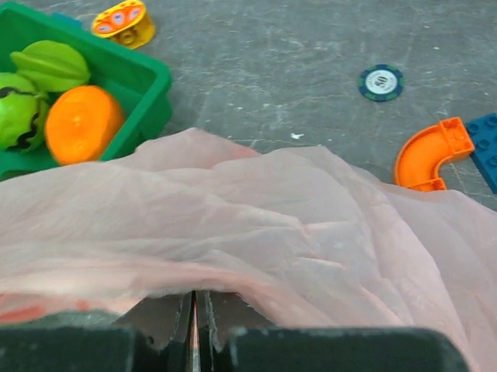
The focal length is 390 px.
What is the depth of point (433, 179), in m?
0.309
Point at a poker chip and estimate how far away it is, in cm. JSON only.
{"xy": [380, 79], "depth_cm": 36.0}
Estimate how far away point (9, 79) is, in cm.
37.2
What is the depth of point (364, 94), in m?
0.360
